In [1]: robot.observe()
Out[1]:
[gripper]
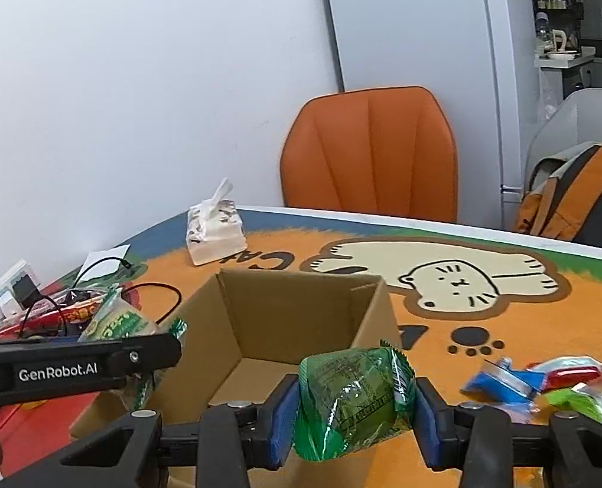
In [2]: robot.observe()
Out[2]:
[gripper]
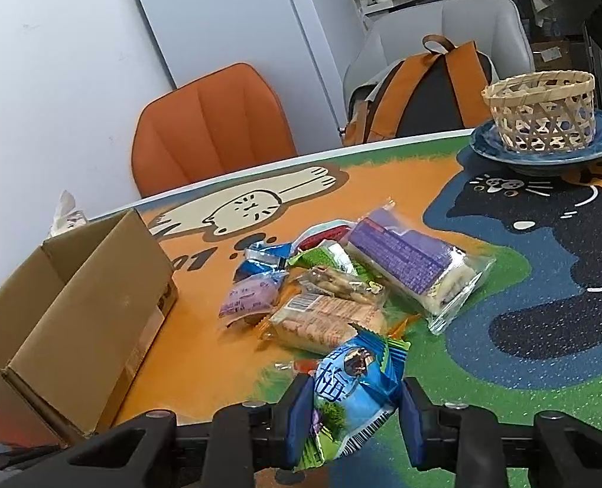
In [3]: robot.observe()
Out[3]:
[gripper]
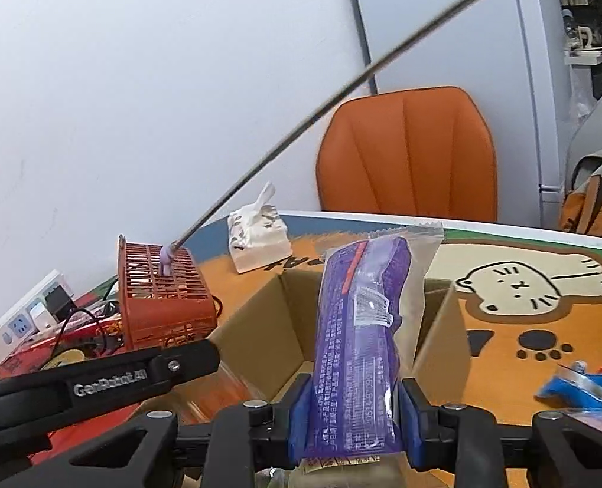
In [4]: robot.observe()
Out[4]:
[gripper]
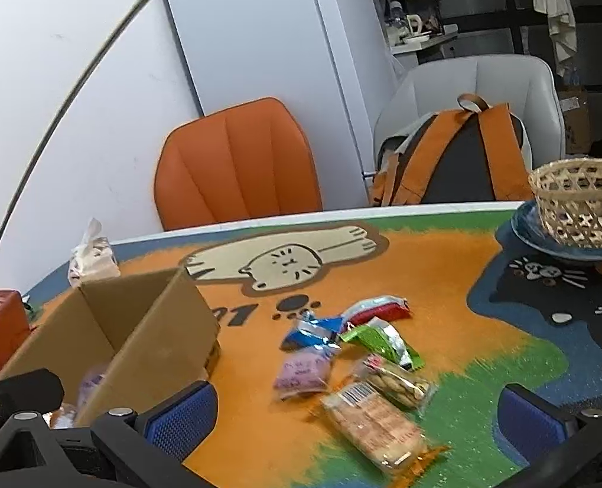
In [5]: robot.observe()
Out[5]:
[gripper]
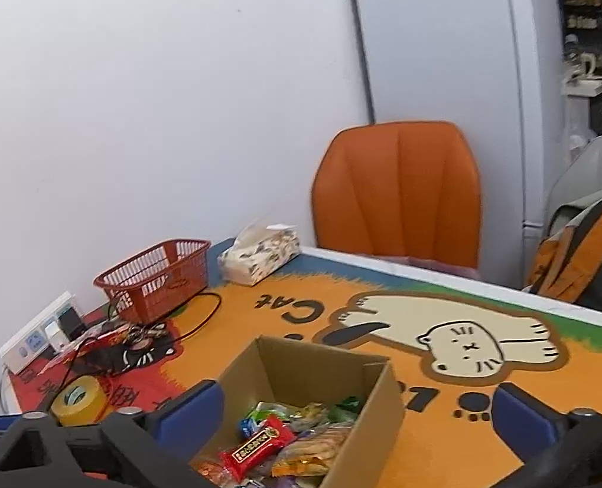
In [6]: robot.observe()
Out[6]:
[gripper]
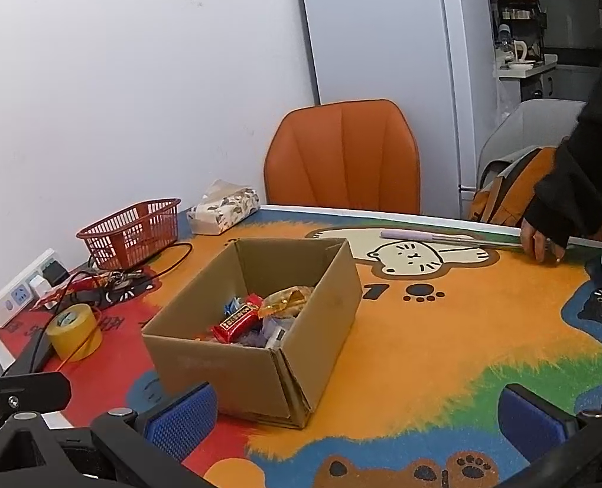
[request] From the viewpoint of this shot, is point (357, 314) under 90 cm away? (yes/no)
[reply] yes
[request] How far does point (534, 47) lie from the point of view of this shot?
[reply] 258.4 cm
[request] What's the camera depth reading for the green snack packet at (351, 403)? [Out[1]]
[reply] 12.1 cm
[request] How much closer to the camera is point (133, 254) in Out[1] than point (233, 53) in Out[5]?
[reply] 20.6 cm
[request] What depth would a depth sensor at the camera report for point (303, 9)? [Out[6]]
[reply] 139.2 cm
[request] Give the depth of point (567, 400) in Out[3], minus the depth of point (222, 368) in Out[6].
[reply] -9.7 cm
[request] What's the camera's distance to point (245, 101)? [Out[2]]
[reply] 118.5 cm
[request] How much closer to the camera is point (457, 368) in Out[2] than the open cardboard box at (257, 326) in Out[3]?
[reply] 12.4 cm
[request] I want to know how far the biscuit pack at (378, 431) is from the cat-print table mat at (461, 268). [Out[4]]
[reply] 23.4 cm
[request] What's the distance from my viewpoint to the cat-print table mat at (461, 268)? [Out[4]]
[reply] 43.9 cm
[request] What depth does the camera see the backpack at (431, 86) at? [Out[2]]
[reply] 80.1 cm
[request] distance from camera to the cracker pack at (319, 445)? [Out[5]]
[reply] 30.9 cm
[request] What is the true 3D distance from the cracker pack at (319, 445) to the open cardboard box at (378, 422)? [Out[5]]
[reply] 6.7 cm
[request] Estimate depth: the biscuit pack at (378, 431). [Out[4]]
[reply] 26.2 cm
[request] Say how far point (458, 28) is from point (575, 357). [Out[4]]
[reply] 319.4 cm
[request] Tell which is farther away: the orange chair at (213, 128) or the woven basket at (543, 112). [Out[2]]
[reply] the orange chair
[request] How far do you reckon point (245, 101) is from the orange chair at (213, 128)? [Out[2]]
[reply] 13.1 cm
